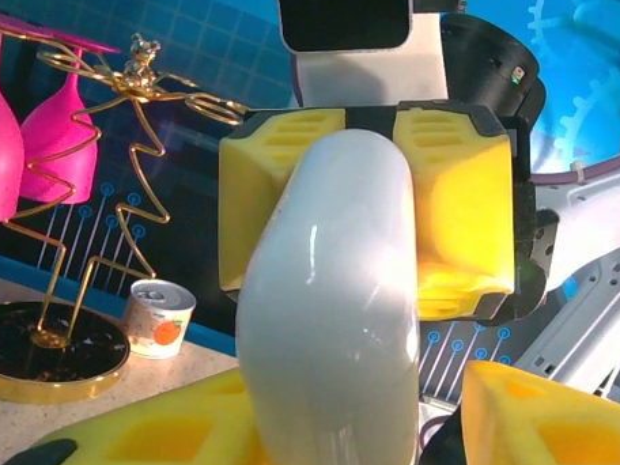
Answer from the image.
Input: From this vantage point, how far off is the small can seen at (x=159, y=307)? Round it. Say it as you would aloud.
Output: twenty-three inches
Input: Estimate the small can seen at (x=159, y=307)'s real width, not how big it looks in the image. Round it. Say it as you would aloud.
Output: three inches
